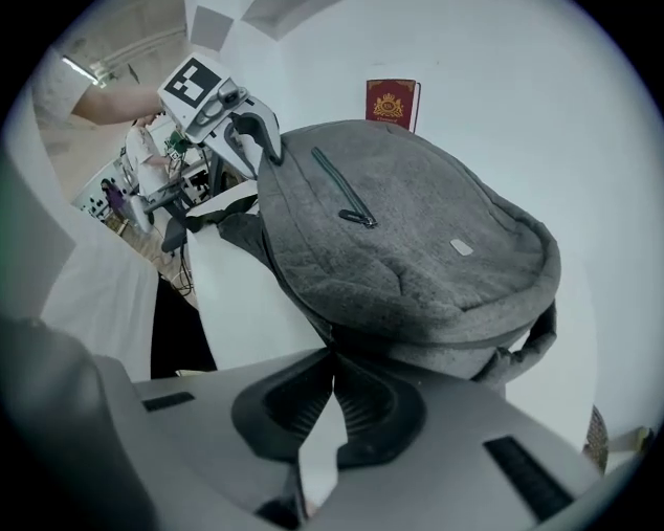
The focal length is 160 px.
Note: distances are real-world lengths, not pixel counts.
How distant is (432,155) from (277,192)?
0.749 feet

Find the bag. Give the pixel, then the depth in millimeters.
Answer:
(415, 240), 143 millimeters

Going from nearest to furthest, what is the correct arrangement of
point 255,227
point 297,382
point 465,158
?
1. point 297,382
2. point 255,227
3. point 465,158

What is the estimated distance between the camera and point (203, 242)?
20.8 cm

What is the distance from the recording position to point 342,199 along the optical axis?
6.96 inches

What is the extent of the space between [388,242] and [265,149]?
231 millimetres

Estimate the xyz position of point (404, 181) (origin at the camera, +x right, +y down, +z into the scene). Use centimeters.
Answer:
(9.1, -10.6, 17.7)

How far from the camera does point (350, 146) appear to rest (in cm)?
19.9

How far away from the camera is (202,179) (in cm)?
205.3

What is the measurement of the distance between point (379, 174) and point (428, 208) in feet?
0.245

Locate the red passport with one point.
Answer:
[393,104]

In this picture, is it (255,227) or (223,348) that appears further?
(255,227)

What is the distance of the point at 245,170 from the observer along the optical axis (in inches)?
7.81

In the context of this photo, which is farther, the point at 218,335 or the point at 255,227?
the point at 255,227

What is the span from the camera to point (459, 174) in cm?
17.2

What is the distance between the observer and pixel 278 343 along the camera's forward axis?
11.6 centimetres

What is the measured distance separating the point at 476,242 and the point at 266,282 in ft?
0.734

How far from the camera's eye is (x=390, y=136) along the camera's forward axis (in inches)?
7.73

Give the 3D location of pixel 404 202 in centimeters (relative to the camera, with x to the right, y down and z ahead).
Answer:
(8.4, -7.3, 16.7)
